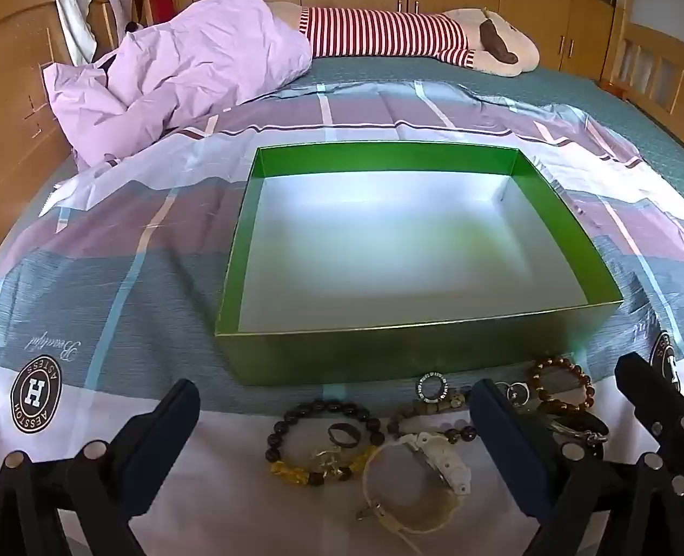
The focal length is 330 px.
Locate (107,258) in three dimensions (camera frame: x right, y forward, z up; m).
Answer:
(-0.263, 0.307, 0.024)

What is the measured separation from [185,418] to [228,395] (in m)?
0.13

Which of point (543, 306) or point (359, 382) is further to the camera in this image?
point (543, 306)

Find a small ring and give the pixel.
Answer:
(344, 434)

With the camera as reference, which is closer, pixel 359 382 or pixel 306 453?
pixel 306 453

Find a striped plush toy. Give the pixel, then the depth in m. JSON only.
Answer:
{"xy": [414, 35], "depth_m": 0.799}

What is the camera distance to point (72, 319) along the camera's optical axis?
25.3 centimetres

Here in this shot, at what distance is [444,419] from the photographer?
0.21 meters

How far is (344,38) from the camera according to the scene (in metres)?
0.80

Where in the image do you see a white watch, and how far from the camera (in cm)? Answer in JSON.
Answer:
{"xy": [414, 487], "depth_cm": 17.6}

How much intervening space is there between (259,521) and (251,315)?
0.16 meters

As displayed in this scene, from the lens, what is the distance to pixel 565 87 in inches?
33.44

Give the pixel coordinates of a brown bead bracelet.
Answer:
(563, 384)

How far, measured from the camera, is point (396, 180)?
1.093ft

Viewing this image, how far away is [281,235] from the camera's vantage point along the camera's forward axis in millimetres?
318

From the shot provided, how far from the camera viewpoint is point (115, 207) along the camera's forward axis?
1.139 feet

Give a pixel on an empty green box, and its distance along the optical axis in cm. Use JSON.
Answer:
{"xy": [387, 346], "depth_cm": 18.6}

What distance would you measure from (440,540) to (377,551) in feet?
0.13

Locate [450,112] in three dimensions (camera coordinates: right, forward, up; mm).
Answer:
(203, 543, 308)

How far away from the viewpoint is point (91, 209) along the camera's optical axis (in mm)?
326

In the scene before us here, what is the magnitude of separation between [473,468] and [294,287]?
198mm

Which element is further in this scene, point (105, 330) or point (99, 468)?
point (105, 330)

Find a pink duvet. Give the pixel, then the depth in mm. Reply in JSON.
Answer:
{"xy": [182, 73], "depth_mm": 484}
